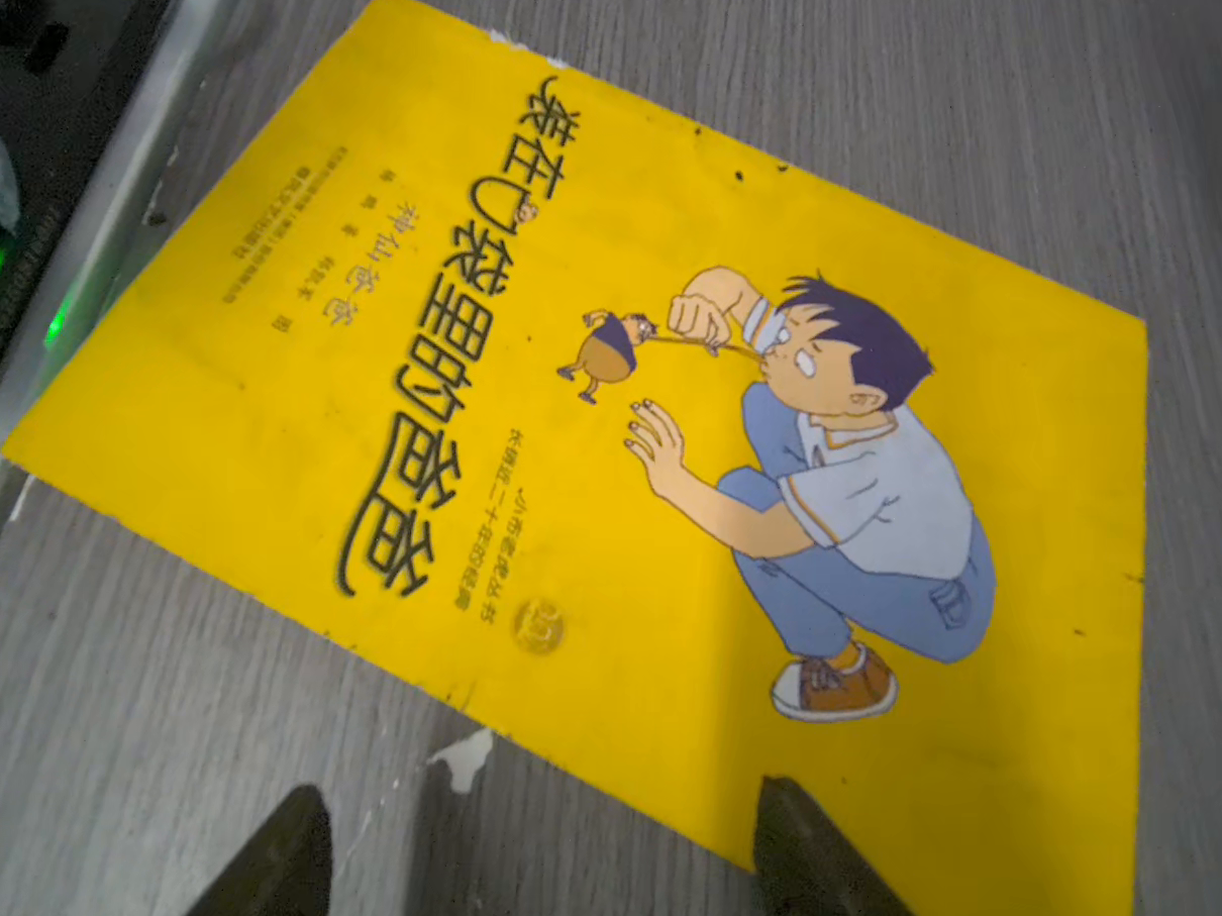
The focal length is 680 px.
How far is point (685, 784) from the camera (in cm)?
13.1
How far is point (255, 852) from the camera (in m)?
0.078
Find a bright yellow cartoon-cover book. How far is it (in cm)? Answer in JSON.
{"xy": [681, 456], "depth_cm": 15.4}
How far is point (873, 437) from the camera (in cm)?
16.1
